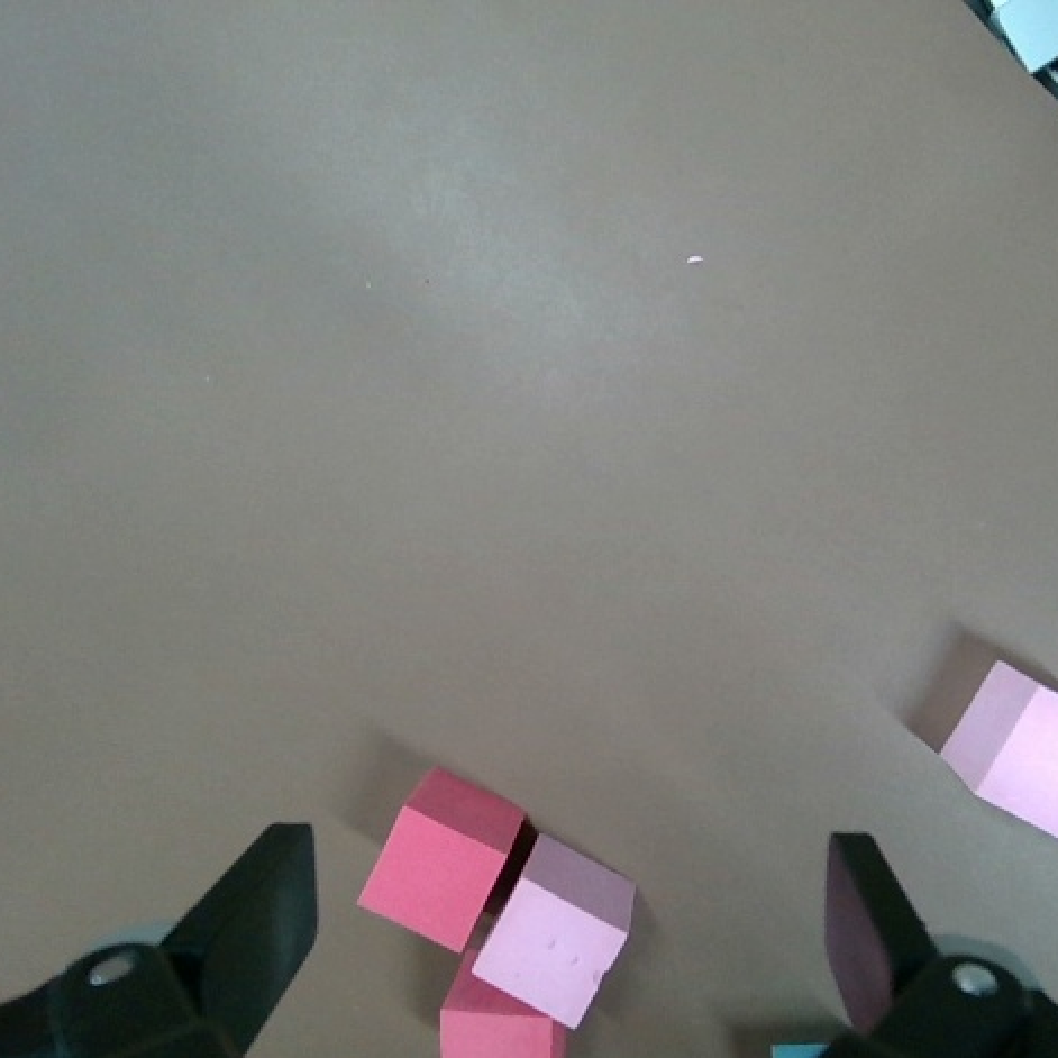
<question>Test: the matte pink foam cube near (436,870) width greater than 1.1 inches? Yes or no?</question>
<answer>yes</answer>
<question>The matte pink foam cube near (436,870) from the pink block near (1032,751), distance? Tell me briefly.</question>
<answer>Approximately 11.9 inches.</answer>
